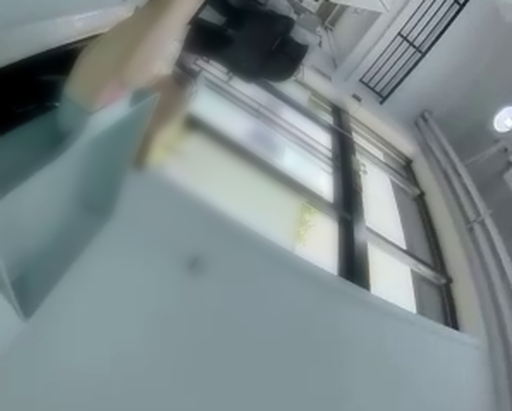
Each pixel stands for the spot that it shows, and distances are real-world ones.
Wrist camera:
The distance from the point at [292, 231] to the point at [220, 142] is 1.07 m.
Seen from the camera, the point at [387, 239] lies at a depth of 3.03 m.
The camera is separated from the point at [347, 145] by 3.86 m.
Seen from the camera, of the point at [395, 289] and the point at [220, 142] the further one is the point at [395, 289].
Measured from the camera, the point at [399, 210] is 3.97 m away.
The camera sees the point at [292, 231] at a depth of 2.43 m.
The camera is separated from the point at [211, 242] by 1.50 m.
